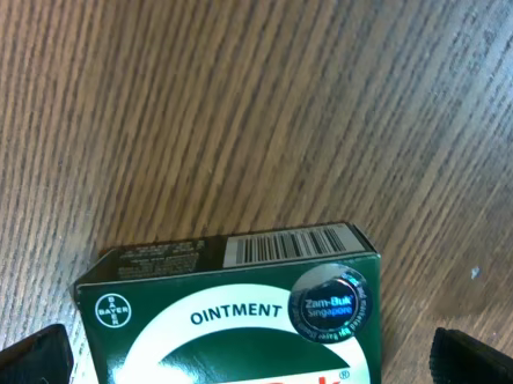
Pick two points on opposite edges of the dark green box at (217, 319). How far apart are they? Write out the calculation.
Physical span ≈ 6.4 cm
Edge pixels: (82, 319), (379, 319)
Span in the image = 379 - 82 = 297 px
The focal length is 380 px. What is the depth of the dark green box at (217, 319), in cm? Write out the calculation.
Distance from the camera = focal length * physical span / span in the image = 380 * 6.4 / 297 = 8.2 cm
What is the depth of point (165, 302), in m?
0.080
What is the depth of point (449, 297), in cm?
10.7
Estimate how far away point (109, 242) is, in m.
0.104
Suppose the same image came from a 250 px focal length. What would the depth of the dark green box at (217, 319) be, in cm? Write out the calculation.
Distance from the camera = focal length * physical span / span in the image = 250 * 6.4 / 297 = 5.4 cm
